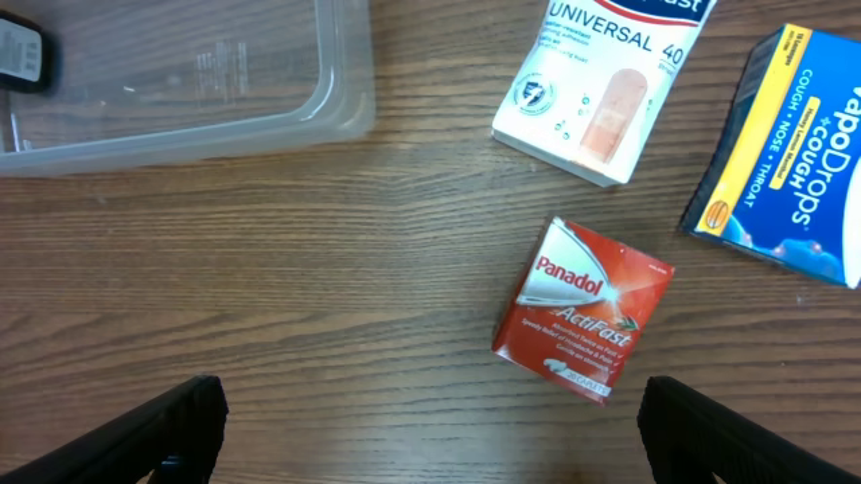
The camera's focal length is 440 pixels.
- Not the length, the width: how wide is the box @ <593, 284>? Use a full sentence.
- To fit around the box @ <593, 284>, the fingers should spread 7.0 cm.
- Can you tell how far the box @ <593, 284> is from the camera? Use a full sentence.
- Looking through the camera, the box @ <593, 284> is about 24.0 cm away.
- What's the 3D distance the box @ <593, 284> to the container @ <198, 79>? Use a full sentence.
- Measured in 3D, the distance from the box @ <593, 284> to the container @ <198, 79> is 30.0 cm.
- checking depth order, the packet @ <602, 65> or the container @ <198, 79> nearer the camera? Use a full sentence.
- Weighing the packet @ <602, 65> against the container @ <198, 79> for camera distance, the nearer is the packet.
